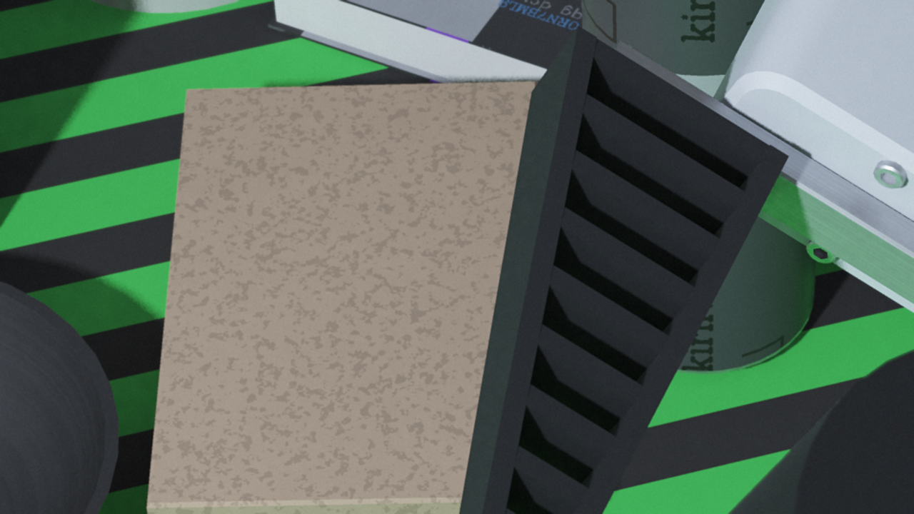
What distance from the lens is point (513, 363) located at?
0.531 meters

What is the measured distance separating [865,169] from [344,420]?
0.910ft

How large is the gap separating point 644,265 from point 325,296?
0.311m

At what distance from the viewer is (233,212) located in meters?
0.870

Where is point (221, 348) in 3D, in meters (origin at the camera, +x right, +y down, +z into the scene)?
(-0.053, 0.021, 0.840)

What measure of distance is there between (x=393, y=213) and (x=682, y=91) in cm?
30.7

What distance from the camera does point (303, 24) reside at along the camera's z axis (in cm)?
95.8

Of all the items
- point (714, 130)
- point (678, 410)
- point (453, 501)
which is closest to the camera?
point (714, 130)

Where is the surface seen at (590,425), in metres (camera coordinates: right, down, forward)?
(0.019, 0.024, 0.530)

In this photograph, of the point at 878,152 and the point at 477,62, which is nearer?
the point at 878,152

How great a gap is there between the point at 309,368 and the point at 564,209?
29.6cm

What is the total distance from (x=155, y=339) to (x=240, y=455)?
0.078 meters

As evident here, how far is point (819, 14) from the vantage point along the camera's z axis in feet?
1.860

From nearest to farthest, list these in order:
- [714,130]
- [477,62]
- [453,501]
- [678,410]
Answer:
[714,130], [453,501], [678,410], [477,62]

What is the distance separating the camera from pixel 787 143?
56.8 centimetres

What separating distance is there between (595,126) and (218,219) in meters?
0.325

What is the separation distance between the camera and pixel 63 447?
844 mm

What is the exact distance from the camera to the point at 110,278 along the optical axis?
0.902 m

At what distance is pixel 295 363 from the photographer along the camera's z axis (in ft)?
2.743

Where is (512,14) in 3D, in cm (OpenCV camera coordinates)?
(1.4, -6.1, 93.4)

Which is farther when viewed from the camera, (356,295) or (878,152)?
(356,295)

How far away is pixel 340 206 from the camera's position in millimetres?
870

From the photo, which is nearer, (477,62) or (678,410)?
(678,410)
